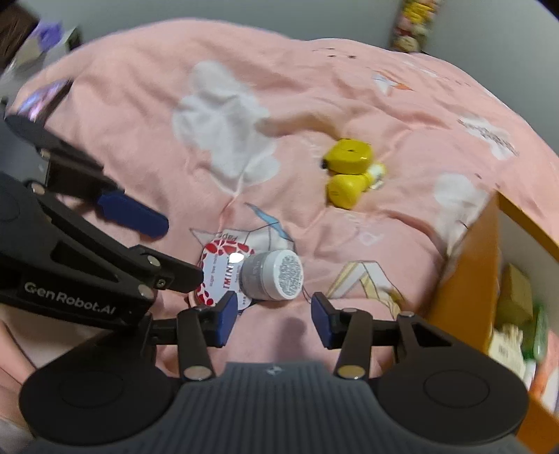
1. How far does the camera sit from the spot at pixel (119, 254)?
Depth: 9.1 centimeters.
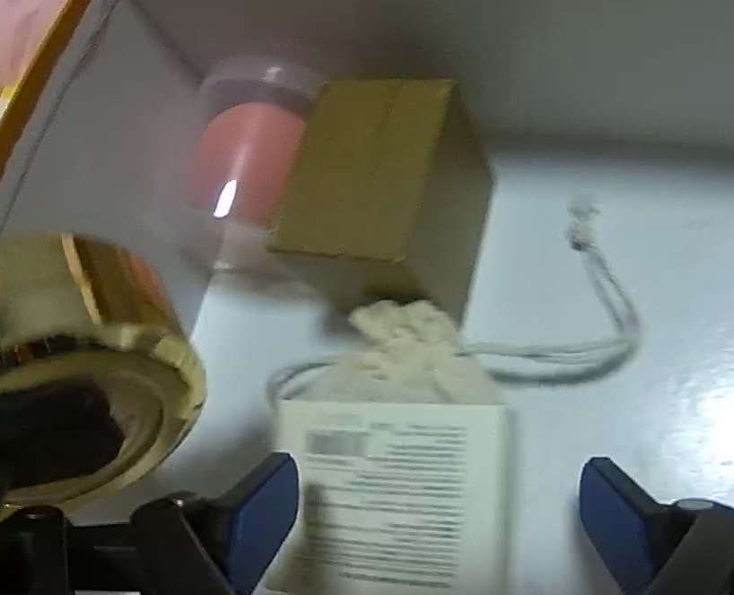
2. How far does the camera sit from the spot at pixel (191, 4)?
Depth: 20.1 centimeters.
